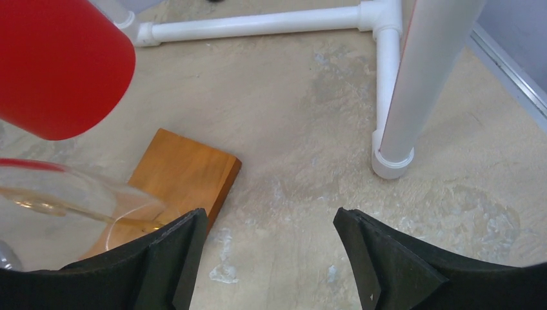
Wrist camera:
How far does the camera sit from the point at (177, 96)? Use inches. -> 15.5 in
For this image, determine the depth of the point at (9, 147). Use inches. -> 17.2 in
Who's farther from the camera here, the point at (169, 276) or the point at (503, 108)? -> the point at (503, 108)
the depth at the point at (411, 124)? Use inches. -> 7.3 in
